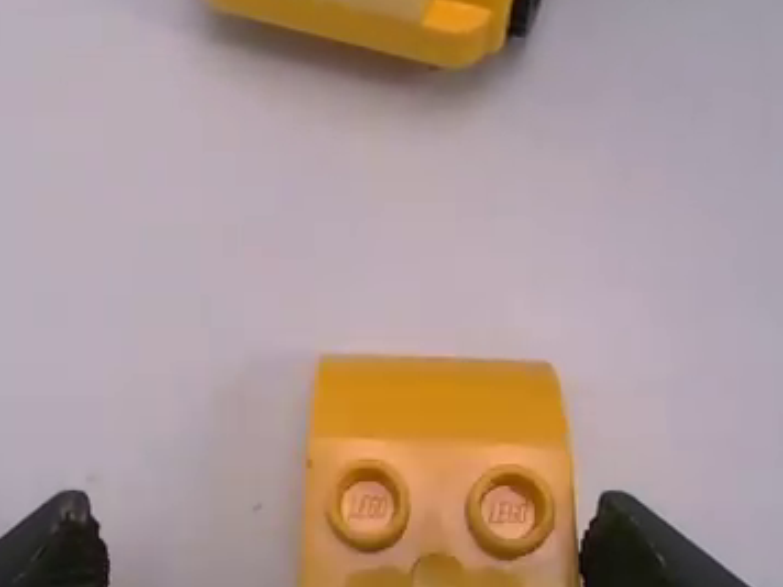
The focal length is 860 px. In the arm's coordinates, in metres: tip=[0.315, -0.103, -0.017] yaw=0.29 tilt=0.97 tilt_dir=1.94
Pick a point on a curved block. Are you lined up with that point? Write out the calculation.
Curved block: pixel (436, 581)
Spot straight below the gripper: (339, 543)
Error right in the image ≈ 0.010 m
Error up in the image ≈ -0.004 m
Image right, in the arm's axes = (cos(yaw), sin(yaw)) = (cos(0.29), sin(0.29)) = (0.958, 0.286)
Image up, in the arm's axes = (-sin(yaw), cos(yaw)) = (-0.286, 0.958)
Move = error right × image right + error up × image up = 0.010 × (0.958, 0.286) + (-0.004) × (-0.286, 0.958) = (0.011, -0.001) m
Goal = tip + move = (0.315, -0.103) + (0.011, -0.001) = (0.326, -0.104) m
Distance to move = √(0.011² + (-0.001)²) = 0.011 m
Lined up (within 0.02 m)? 0.011 < 0.02, so yes
